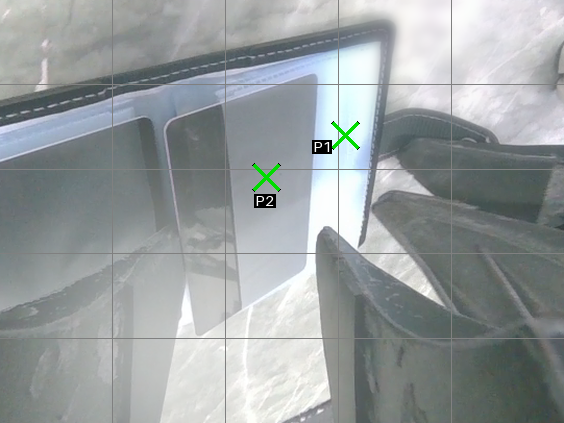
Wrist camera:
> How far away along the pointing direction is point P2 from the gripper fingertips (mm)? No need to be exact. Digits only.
15
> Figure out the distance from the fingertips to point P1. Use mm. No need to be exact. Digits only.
49
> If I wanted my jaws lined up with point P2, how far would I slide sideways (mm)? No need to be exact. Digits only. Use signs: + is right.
5
